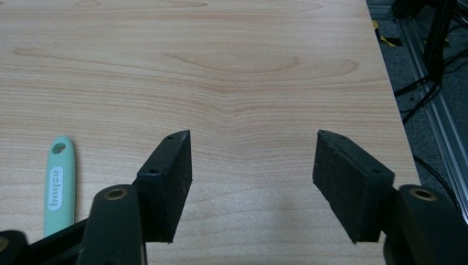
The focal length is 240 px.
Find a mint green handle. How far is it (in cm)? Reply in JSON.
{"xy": [59, 182], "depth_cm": 13.0}
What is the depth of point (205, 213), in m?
0.130
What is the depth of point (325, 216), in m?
0.128
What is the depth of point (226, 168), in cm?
14.0
